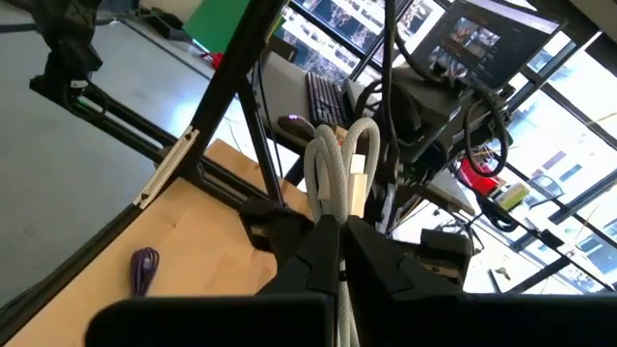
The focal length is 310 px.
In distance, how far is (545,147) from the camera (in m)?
3.592

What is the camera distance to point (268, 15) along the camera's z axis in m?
0.429

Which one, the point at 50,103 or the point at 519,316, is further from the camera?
the point at 50,103

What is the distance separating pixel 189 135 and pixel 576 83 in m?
4.111

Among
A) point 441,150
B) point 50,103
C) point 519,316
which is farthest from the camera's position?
point 50,103

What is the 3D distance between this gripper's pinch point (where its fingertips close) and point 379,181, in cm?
12.9

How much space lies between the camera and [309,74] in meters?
1.287

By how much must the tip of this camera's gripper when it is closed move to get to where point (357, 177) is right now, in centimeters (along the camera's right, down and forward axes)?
(0.6, -1.7, 1.0)

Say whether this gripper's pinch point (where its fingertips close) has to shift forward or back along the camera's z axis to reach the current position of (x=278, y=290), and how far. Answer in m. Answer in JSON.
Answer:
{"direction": "back", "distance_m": 0.050}

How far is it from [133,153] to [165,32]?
1.917m

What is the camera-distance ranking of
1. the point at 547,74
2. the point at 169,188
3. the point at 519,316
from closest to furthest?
the point at 519,316 < the point at 169,188 < the point at 547,74

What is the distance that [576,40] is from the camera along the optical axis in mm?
2888

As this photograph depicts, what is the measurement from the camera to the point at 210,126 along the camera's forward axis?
52.8 centimetres

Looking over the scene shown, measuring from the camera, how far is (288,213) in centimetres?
26.3

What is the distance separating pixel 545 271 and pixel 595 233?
1863mm

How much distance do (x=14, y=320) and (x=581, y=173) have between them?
480.8 cm

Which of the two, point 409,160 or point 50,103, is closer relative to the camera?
point 409,160

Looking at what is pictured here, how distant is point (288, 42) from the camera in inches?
133.09

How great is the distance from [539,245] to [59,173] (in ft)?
15.983

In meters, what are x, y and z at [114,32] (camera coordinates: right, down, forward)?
(-1.698, -1.211, 2.633)

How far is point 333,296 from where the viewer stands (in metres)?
0.059

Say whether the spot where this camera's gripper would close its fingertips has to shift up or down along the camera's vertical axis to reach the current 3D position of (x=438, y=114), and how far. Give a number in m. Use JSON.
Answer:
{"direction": "up", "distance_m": 0.066}

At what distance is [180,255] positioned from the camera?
46.7 centimetres

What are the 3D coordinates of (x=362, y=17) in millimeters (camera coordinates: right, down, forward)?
(505, -1660, 3295)

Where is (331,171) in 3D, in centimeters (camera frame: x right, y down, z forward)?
(0.6, -0.1, 10.6)

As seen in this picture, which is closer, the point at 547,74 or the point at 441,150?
the point at 441,150

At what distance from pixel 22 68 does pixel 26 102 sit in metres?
0.312
